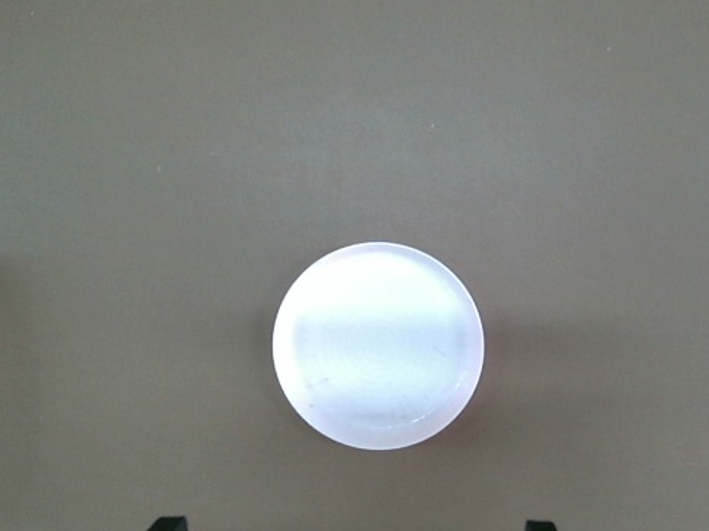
[request] From this photo, how wide is the object at (379,344)? Report lengths in cm. Number only.
[reply] 18.8
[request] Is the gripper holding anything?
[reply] No, nothing
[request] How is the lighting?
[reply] Light from above leaves a bright glare on the white object, while the surface around it looks fairly dim.
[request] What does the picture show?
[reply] A round, shiny white object sits on a plain grey-brown surface, with two dark tips just visible at the bottom edge.
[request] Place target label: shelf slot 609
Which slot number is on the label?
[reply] Slot 609
